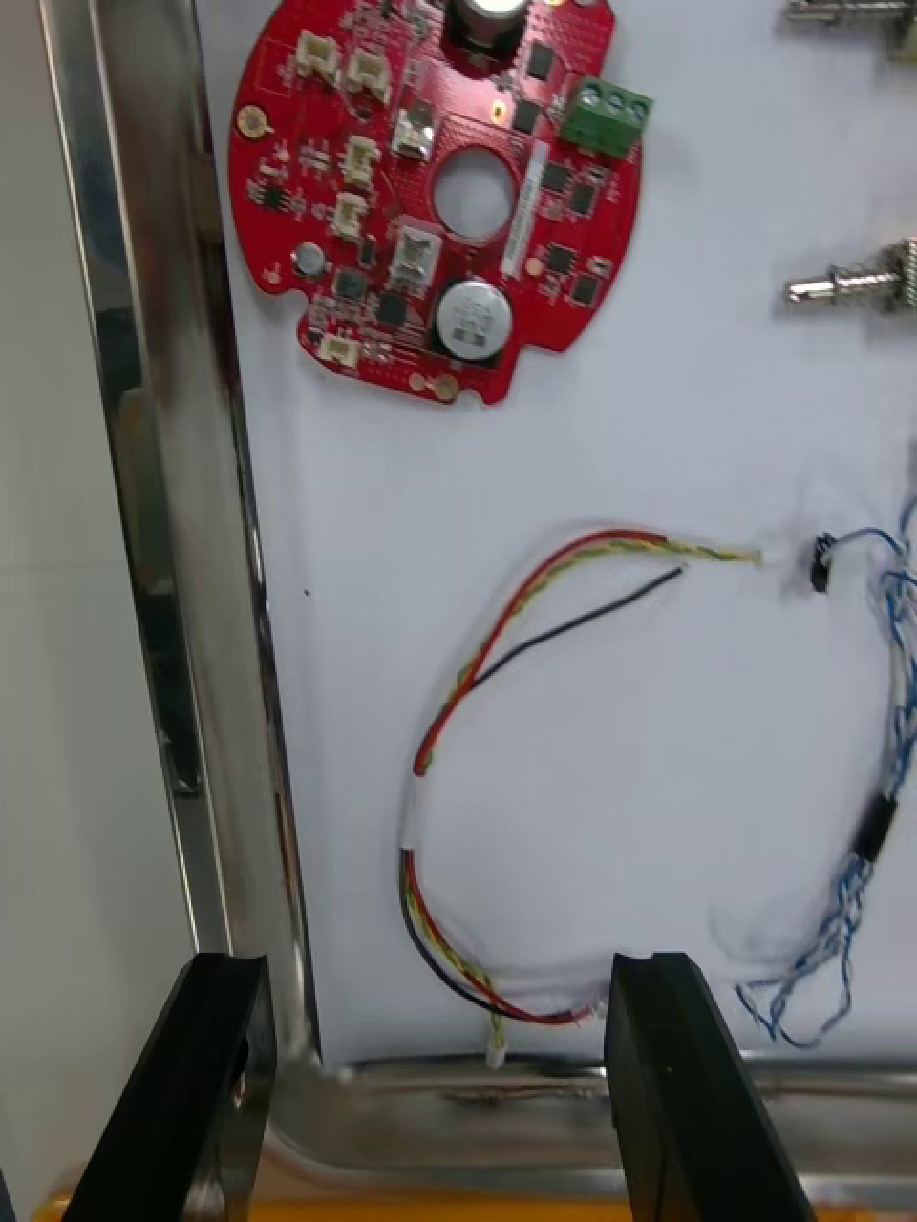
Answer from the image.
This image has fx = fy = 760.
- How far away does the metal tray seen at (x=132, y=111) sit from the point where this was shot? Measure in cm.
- around 15 cm
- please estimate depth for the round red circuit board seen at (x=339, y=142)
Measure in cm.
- around 16 cm
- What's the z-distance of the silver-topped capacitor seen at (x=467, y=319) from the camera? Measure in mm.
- around 158 mm
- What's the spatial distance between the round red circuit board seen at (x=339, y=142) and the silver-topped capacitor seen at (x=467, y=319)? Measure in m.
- around 0.05 m
